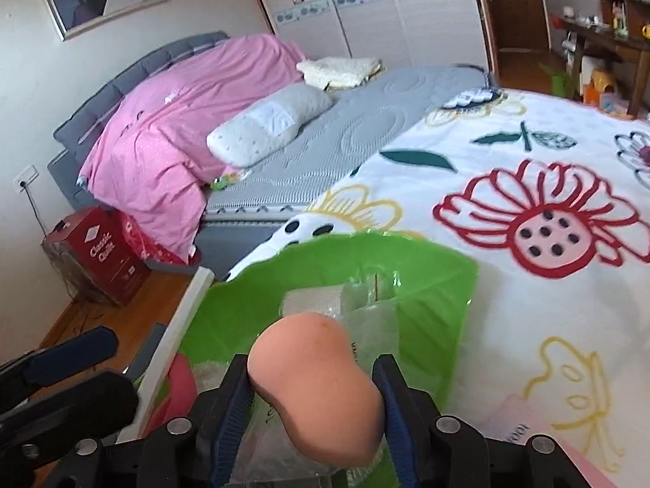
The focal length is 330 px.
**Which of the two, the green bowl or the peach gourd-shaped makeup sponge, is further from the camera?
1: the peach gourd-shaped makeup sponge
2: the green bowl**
2: the green bowl

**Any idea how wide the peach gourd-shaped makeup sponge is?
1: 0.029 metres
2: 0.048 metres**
1: 0.029 metres

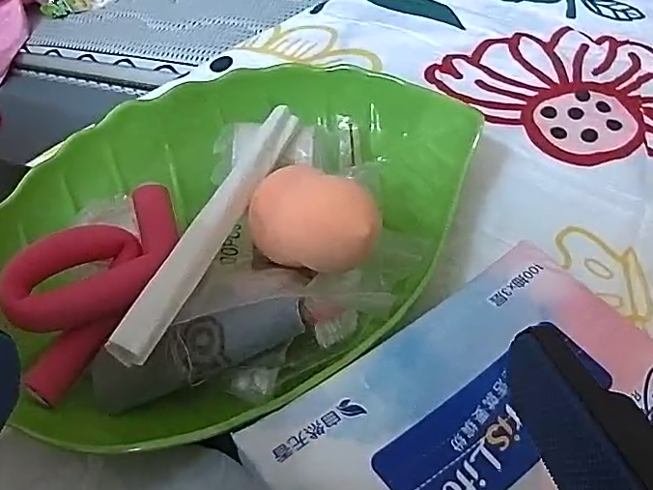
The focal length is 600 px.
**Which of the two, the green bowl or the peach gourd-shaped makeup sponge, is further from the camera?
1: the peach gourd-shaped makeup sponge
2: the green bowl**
2: the green bowl

